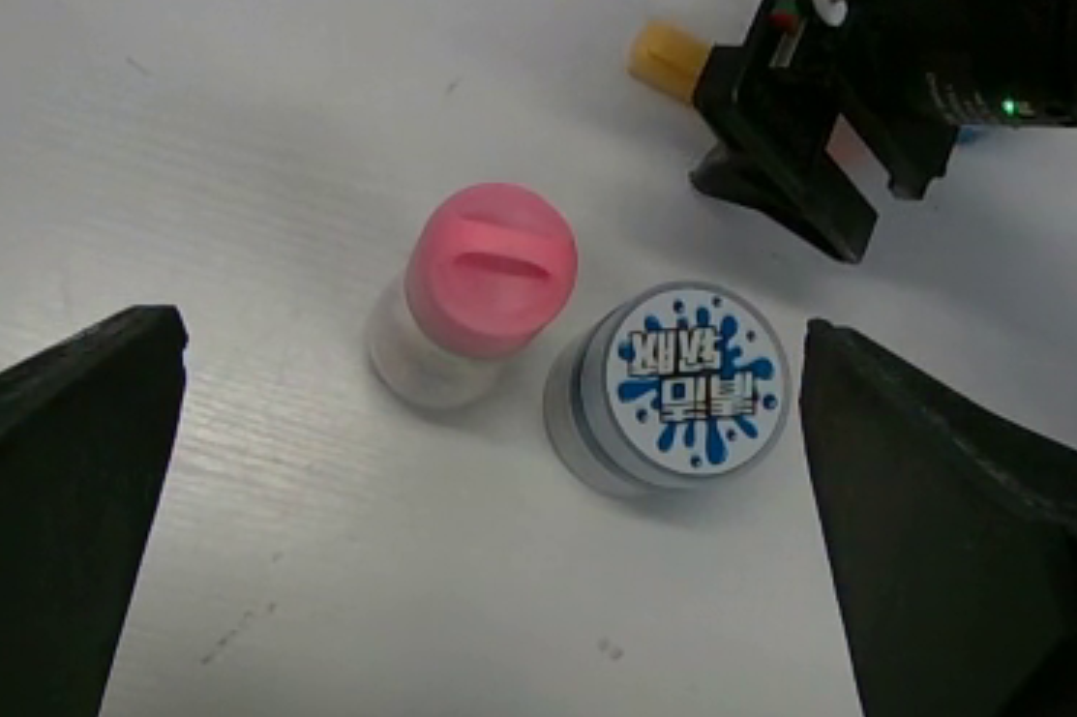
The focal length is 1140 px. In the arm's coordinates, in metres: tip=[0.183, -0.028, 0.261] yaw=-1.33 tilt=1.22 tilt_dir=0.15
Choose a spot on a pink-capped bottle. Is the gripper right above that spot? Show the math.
Pink-capped bottle: at (489, 277)
Going straight down, the gripper lands at: (330, 498)
Offset right in the image ≈ 0.026 m
Offset up in the image ≈ 0.045 m
Image right, in the arm's axes = (cos(yaw), sin(yaw)) = (cos(-1.33), sin(-1.33)) = (0.238, -0.971)
Image up, in the arm's axes = (-sin(yaw), cos(yaw)) = (0.971, 0.238)
Move = offset right × image right + offset up × image up = 0.026 × (0.238, -0.971) + 0.045 × (0.971, 0.238) = (0.050, -0.015) m
New position = tip + move = (0.183, -0.028) + (0.050, -0.015) = (0.233, -0.043) m
Length of the move = √(0.050² + (-0.015)²) = 0.052 m
Lined up (within 0.02 m)? 0.052 ≥ 0.02, so no
